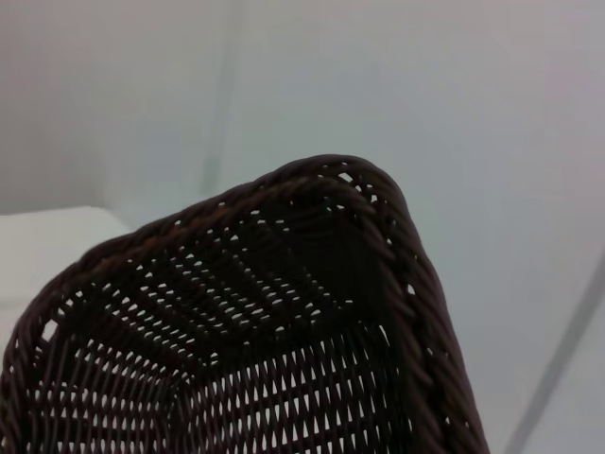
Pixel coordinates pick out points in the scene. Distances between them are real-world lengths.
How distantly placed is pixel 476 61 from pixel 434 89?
3.6 cm

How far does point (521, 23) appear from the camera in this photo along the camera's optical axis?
1.288 ft

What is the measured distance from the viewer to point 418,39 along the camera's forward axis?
420 millimetres

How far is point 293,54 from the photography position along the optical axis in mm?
484

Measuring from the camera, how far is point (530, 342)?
451mm

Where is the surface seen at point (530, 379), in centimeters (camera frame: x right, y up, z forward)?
(17.5, -11.9, 45.5)

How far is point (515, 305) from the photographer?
1.487 feet

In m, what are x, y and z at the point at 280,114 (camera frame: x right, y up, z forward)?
(-0.026, 0.102, 0.513)

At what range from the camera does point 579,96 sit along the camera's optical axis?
1.284 ft

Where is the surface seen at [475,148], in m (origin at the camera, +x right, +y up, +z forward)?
(0.124, 0.060, 0.427)

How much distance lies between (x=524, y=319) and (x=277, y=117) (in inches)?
10.56

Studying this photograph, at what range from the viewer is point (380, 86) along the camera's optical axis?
17.65 inches

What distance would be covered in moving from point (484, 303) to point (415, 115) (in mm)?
163

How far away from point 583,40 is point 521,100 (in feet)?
0.17

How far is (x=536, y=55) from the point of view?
0.40 meters

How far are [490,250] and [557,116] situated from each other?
115 mm

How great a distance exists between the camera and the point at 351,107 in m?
0.47

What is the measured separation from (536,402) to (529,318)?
0.228 ft
